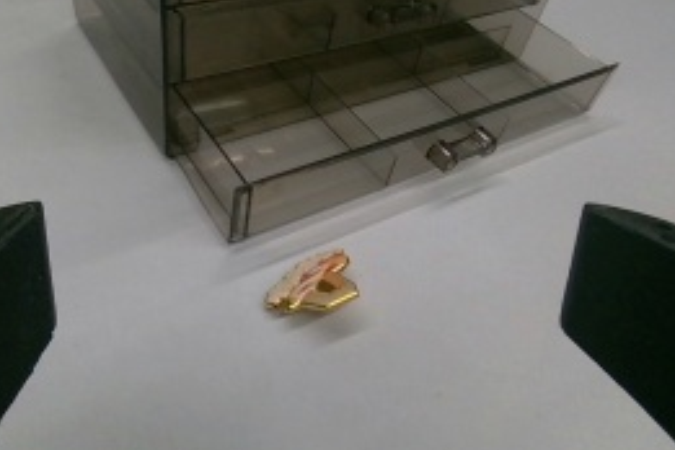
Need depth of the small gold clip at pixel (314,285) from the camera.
Maybe 20.3 centimeters.
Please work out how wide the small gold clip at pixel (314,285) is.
Around 3.0 centimeters across.
